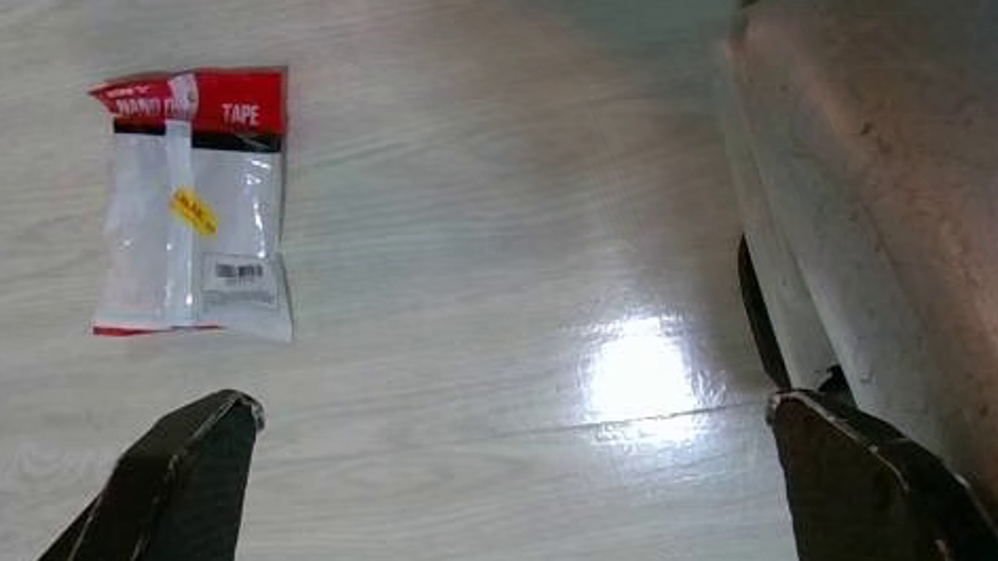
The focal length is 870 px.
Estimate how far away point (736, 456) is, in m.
0.521
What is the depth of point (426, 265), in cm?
51.9
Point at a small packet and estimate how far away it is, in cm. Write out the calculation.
Position in the image: (197, 136)
Edge pixels: (190, 73), (192, 327)
Size in pixels = sqrt((192 - 190)^2 + (327 - 73)^2) = 254 px
True size ≈ 15.4 cm
Depth = focal length * true size / size in pixels = 870 * 15.4 / 254 = 52.7 cm
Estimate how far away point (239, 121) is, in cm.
50.5
